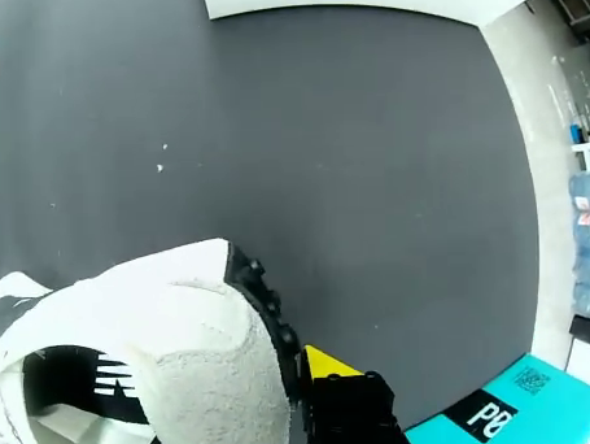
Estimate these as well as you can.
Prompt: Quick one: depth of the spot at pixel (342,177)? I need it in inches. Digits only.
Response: 7.4

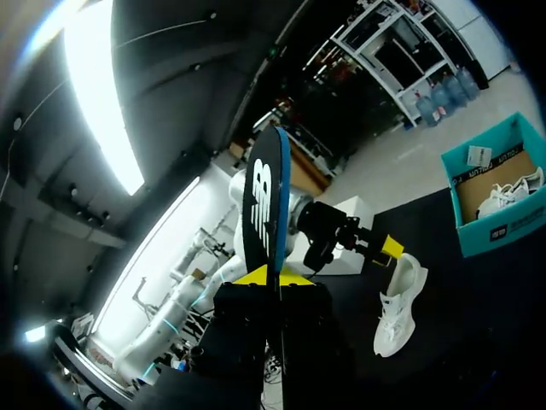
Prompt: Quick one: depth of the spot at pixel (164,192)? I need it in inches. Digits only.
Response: 169.3

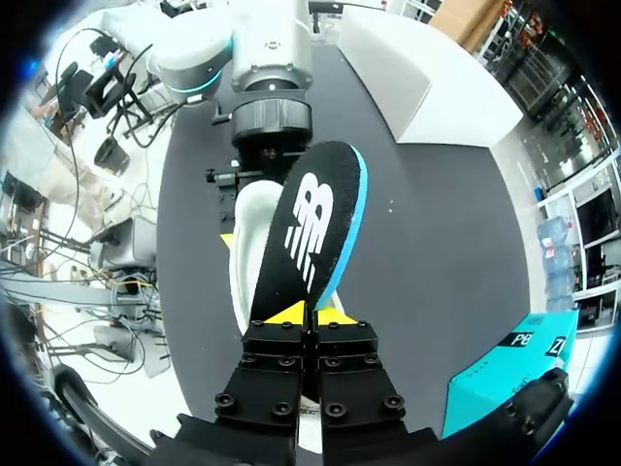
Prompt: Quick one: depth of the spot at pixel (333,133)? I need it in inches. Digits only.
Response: 12.0

